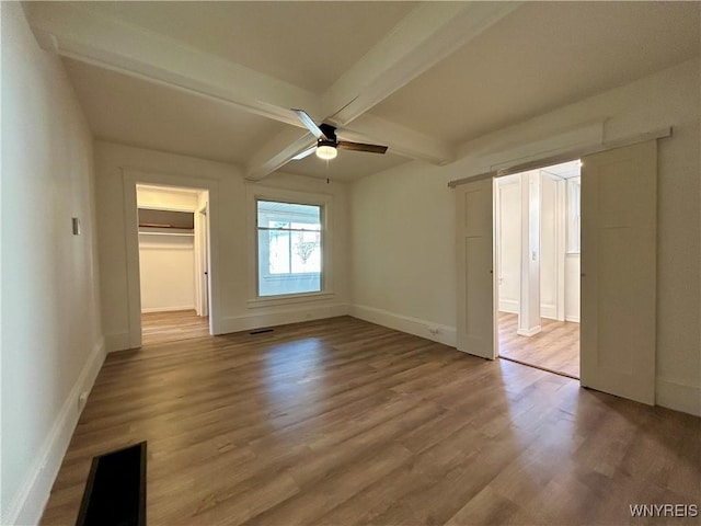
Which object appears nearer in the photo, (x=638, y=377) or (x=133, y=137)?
(x=638, y=377)

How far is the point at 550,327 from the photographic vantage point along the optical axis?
489 centimetres

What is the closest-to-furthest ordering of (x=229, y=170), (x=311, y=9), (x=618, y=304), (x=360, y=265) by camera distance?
1. (x=311, y=9)
2. (x=618, y=304)
3. (x=229, y=170)
4. (x=360, y=265)

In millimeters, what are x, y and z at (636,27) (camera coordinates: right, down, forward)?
(1796, -1473, 1824)

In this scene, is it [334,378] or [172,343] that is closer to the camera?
[334,378]

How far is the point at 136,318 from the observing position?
399cm

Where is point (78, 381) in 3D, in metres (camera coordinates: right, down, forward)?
(-2.18, 0.95, 2.33)

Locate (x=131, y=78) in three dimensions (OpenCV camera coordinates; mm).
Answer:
(-1761, -1488, 2346)

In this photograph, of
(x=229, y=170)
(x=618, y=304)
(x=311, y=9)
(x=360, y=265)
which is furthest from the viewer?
(x=360, y=265)

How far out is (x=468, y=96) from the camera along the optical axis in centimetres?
262

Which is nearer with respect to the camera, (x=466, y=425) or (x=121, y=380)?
(x=466, y=425)

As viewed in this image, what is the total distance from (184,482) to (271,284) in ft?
12.3

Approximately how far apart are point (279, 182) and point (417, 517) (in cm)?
484

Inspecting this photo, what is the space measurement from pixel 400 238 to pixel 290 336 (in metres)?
2.34

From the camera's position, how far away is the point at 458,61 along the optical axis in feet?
7.05

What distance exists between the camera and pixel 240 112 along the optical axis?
9.51 ft

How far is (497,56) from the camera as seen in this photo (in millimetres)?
2076

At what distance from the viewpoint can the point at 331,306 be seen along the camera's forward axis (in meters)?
5.84

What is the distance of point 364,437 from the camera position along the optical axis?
2.00m

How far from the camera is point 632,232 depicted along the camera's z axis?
2.44 metres

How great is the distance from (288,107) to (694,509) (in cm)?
348

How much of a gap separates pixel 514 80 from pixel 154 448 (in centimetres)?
378

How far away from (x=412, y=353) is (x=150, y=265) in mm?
5916
